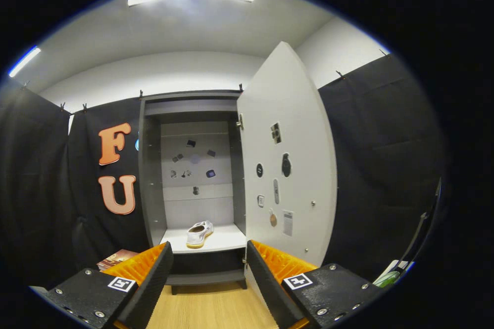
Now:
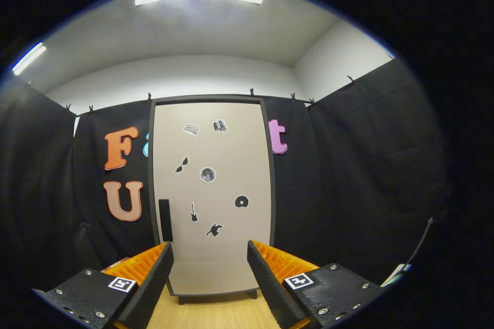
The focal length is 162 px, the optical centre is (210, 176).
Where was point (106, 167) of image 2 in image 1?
[100, 162]
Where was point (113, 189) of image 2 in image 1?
[107, 184]
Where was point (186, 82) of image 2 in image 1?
[180, 77]
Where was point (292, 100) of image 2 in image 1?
hidden
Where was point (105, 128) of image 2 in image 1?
[99, 125]
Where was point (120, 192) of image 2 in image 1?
[114, 186]
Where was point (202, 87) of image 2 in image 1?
[196, 81]
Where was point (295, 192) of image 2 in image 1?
hidden
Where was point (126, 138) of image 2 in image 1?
[119, 134]
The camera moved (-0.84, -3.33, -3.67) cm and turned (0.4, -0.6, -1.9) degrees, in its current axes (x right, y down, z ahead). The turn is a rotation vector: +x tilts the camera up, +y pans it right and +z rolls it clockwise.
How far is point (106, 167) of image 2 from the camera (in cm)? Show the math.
Match in image 1: (100, 162)
Lens distortion: too large to triangulate
Depth ≈ 81.5 cm
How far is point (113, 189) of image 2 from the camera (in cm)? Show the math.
Match in image 1: (107, 184)
Lens distortion: too large to triangulate
Depth ≈ 80.2 cm
